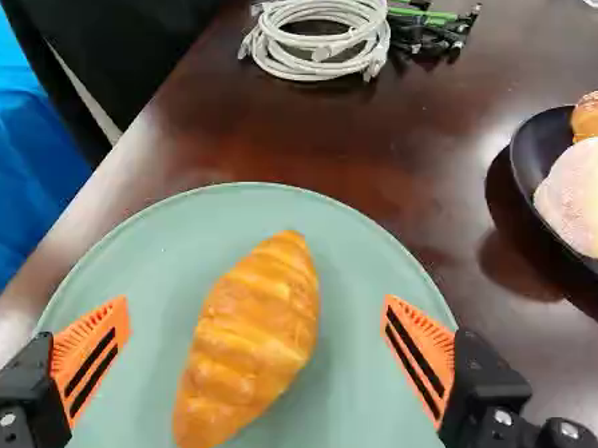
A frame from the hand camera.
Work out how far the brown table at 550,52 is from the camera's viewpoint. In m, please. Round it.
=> 0.42 metres
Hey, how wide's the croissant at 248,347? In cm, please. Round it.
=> 6 centimetres
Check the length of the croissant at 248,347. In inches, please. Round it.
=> 5 inches
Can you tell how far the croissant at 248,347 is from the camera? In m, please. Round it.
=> 0.16 metres
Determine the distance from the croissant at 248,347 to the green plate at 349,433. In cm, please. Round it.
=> 7 centimetres
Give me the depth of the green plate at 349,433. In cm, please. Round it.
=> 17 centimetres
